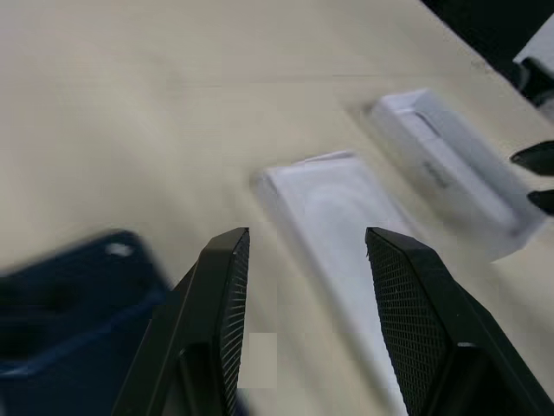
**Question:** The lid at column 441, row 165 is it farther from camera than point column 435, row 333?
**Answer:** Yes.

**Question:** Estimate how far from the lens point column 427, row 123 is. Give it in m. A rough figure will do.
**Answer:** 0.36 m.

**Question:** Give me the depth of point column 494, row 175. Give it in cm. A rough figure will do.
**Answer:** 33 cm.

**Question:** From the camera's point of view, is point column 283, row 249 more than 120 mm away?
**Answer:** Yes.

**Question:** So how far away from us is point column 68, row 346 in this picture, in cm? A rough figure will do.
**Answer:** 14 cm.

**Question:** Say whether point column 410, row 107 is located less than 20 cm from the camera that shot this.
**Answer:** No.

